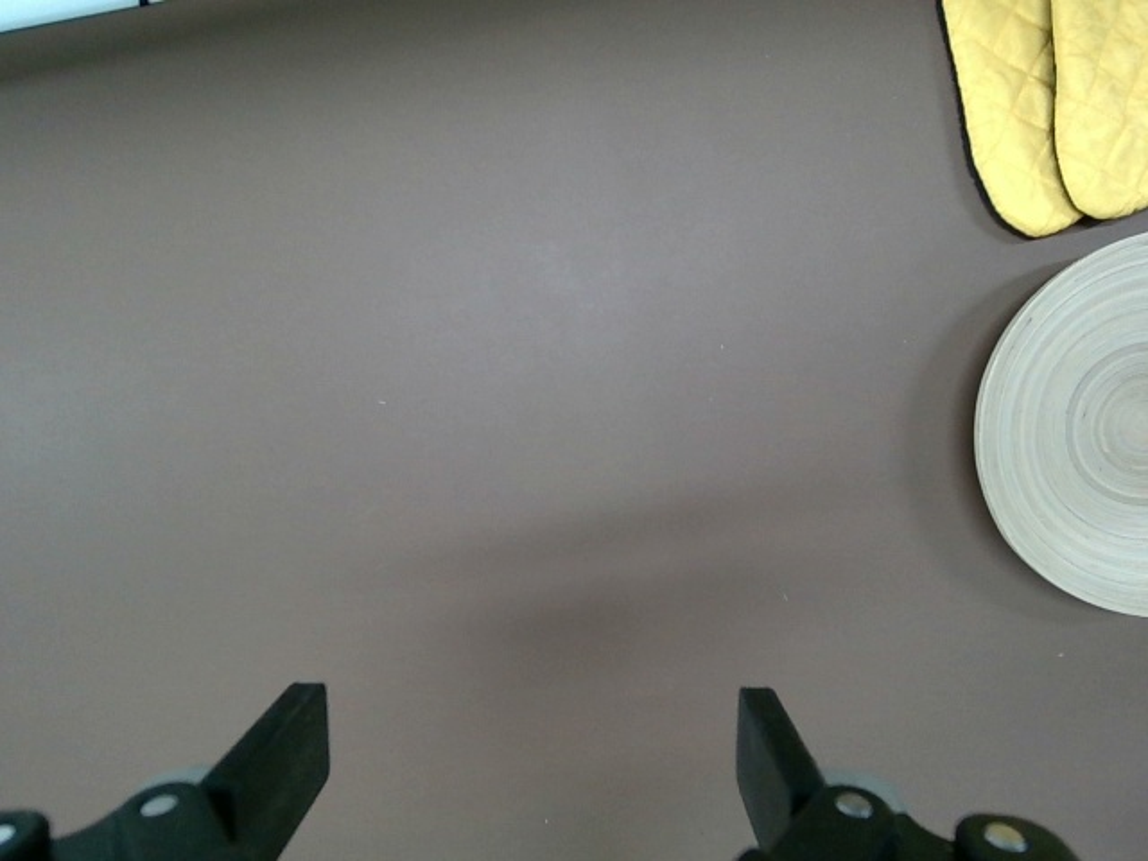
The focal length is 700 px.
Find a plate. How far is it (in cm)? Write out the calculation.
Location: (1086, 433)
Edge pixels: (1061, 273), (1061, 589)
Size in the image = 589 − 273 = 316 px
Actual size ≈ 24.7 cm
Depth = focal length × actual size ÷ size in the image = 700 × 24.7 ÷ 316 = 54.7 cm
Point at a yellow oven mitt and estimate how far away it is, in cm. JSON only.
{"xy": [1059, 108], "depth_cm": 52.0}
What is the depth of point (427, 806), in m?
0.600
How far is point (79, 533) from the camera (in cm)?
58.7
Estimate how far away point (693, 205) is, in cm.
54.9
